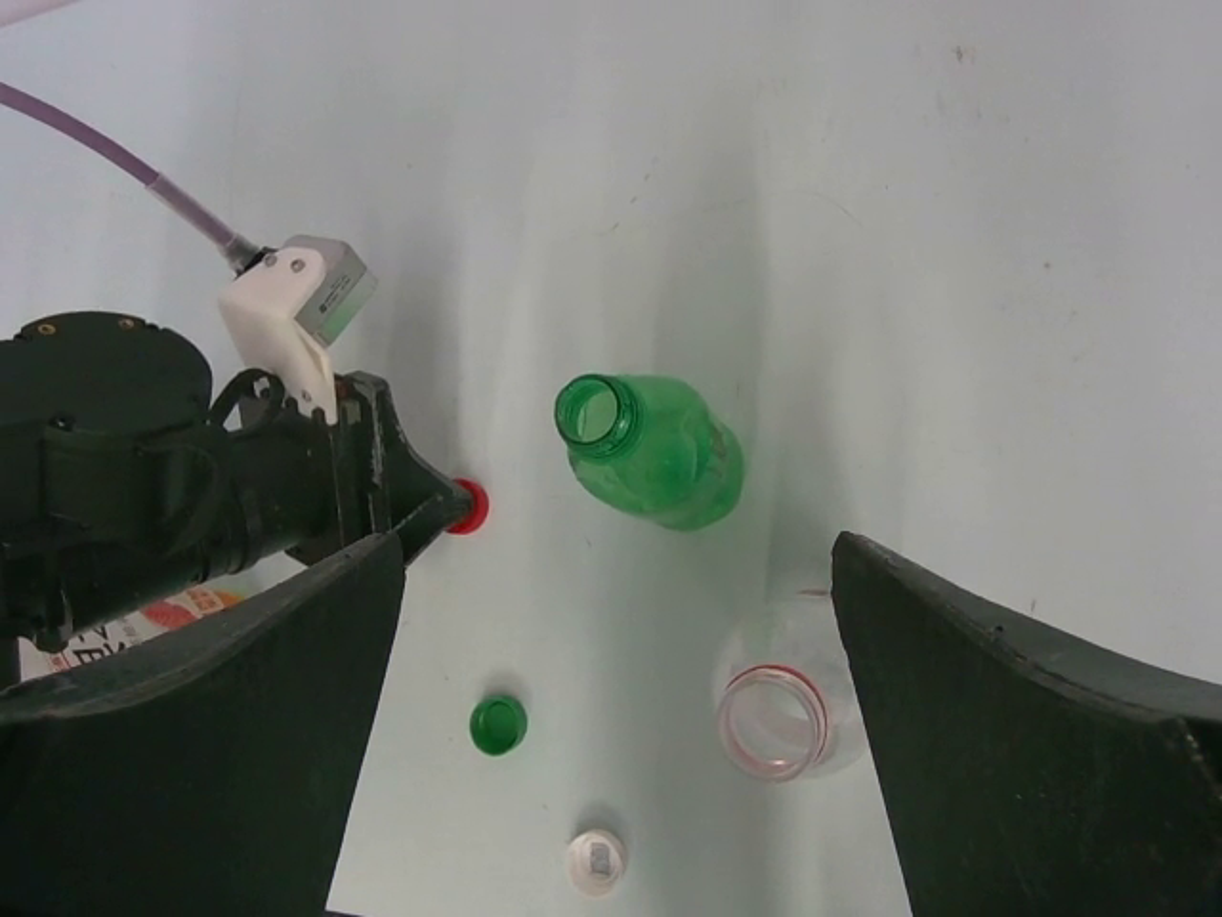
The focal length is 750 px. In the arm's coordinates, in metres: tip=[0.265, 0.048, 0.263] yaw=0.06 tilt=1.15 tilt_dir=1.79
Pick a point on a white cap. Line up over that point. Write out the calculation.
White cap: at (596, 851)
Going straight down, the gripper lands at: (782, 604)
Gap right in the picture: about -0.103 m
Gap up in the picture: about -0.125 m
Picture right, in the arm's axes = (cos(yaw), sin(yaw)) = (cos(0.06), sin(0.06)) = (0.998, 0.060)
Picture up, in the arm's axes = (-sin(yaw), cos(yaw)) = (-0.060, 0.998)
Move = gap right * picture right + gap up * picture up = -0.103 * (0.998, 0.060) + (-0.125) * (-0.060, 0.998) = (-0.095, -0.131) m
Target = tip + move = (0.265, 0.048) + (-0.095, -0.131) = (0.170, -0.083) m
Length of the move = sqrt((-0.095)^2 + (-0.131)^2) = 0.162 m
Lined up before moving (within 0.02 m)? 0.162 >= 0.02, so no
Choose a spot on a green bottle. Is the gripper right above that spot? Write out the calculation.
Green bottle: at (652, 449)
Going straight down, the gripper lands at: (782, 604)
Gap right in the picture: about -0.027 m
Gap up in the picture: about 0.050 m
Picture right, in the arm's axes = (cos(yaw), sin(yaw)) = (cos(0.06), sin(0.06)) = (0.998, 0.060)
Picture up, in the arm's axes = (-sin(yaw), cos(yaw)) = (-0.060, 0.998)
Move = gap right * picture right + gap up * picture up = -0.027 * (0.998, 0.060) + 0.050 * (-0.060, 0.998) = (-0.030, 0.048) m
Target = tip + move = (0.265, 0.048) + (-0.030, 0.048) = (0.235, 0.096) m
Length of the move = sqrt((-0.030)^2 + 0.048^2) = 0.057 m
Lined up (within 0.02 m)? 0.057 >= 0.02, so no
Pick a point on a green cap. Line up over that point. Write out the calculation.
Green cap: at (499, 717)
Going straight down, the gripper lands at: (782, 604)
Gap right in the picture: about -0.158 m
Gap up in the picture: about -0.060 m
Picture right, in the arm's axes = (cos(yaw), sin(yaw)) = (cos(0.06), sin(0.06)) = (0.998, 0.060)
Picture up, in the arm's axes = (-sin(yaw), cos(yaw)) = (-0.060, 0.998)
Move = gap right * picture right + gap up * picture up = -0.158 * (0.998, 0.060) + (-0.060) * (-0.060, 0.998) = (-0.154, -0.069) m
Target = tip + move = (0.265, 0.048) + (-0.154, -0.069) = (0.111, -0.021) m
Length of the move = sqrt((-0.154)^2 + (-0.069)^2) = 0.169 m
Lined up before moving (within 0.02 m)? 0.169 >= 0.02, so no
